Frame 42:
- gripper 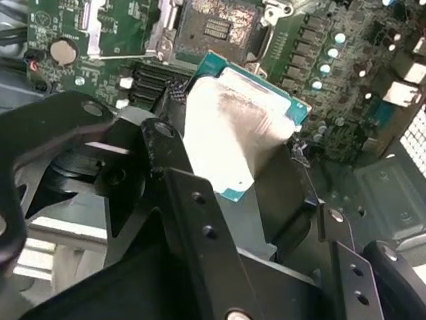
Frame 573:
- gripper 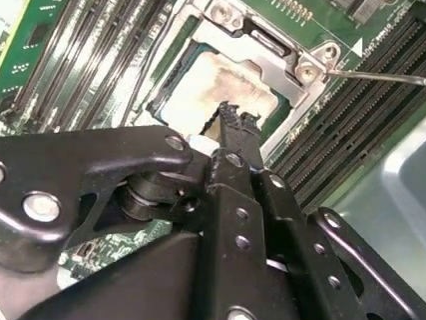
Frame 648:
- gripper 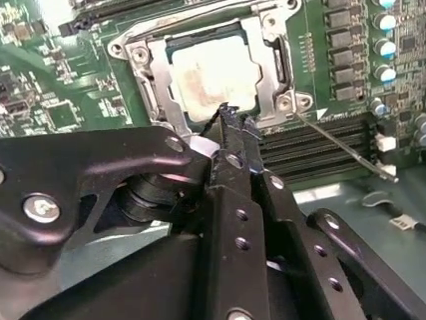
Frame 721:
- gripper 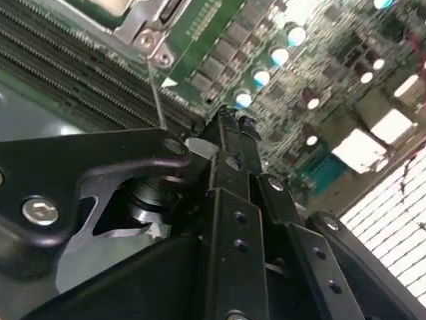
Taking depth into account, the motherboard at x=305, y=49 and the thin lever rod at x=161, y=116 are 8.2 centimeters apart.
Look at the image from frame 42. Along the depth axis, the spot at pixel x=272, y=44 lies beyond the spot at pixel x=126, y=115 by 19.1 centimeters.
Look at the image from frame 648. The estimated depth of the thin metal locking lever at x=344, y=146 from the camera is 24.3 centimeters.
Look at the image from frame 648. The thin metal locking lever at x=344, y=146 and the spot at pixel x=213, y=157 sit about 14.4 centimeters from each other.
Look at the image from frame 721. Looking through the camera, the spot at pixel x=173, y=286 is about 7.3 centimeters away.
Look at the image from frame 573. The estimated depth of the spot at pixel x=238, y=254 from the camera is 7.9 centimeters.
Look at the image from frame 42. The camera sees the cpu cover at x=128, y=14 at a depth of 29.8 centimeters.
